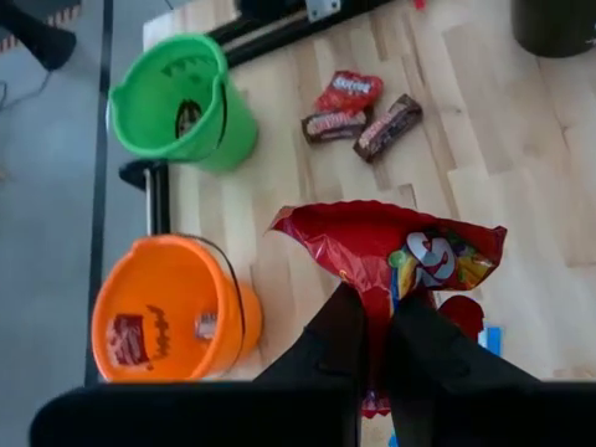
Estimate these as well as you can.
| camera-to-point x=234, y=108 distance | 50.7 cm. |
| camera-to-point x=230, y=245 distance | 56.8 cm. |
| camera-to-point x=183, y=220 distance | 61.5 cm. |
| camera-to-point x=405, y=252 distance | 8.9 cm. |
